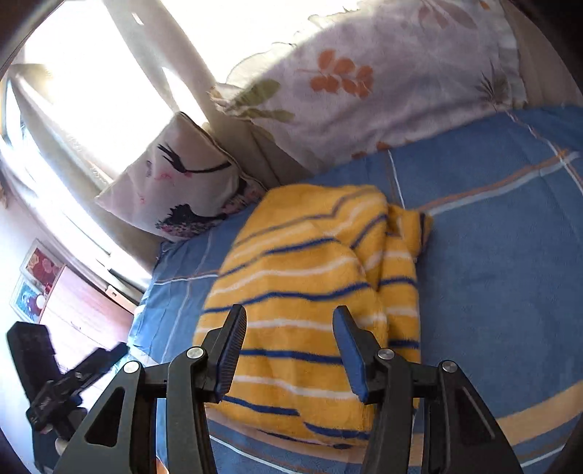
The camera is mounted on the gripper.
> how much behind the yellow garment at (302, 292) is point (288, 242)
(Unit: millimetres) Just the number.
42
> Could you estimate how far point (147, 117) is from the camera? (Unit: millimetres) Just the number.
333
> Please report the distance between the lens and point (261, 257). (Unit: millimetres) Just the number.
207
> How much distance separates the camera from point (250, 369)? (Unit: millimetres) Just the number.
154
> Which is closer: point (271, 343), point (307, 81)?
point (271, 343)
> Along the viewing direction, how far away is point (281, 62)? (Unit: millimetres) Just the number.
215
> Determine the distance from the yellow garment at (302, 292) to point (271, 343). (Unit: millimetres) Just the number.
44
